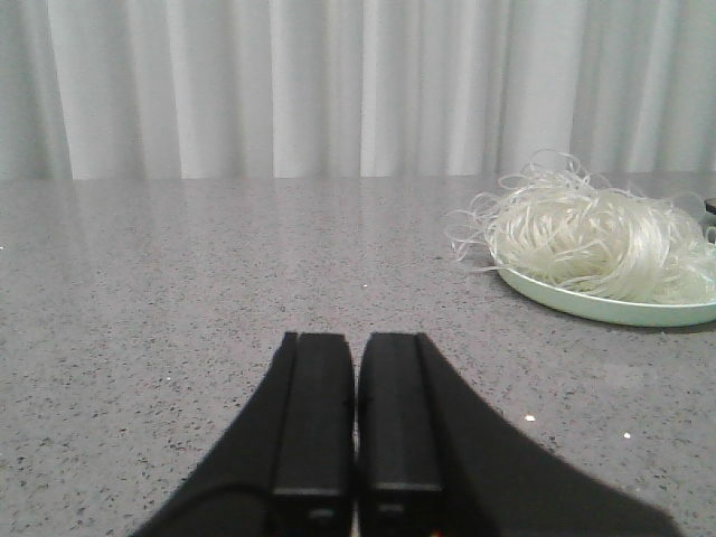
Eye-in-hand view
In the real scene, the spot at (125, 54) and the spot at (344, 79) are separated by 30.1 centimeters, point to point.
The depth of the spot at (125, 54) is 76.0 centimeters.
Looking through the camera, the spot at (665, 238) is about 35.6 centimeters away.
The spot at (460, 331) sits 35.4 centimeters from the camera.
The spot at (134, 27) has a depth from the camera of 74.7 centimeters.
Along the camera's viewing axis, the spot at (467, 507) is 6.8 centimeters out.
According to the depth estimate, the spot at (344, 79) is 78.1 centimeters from the camera.
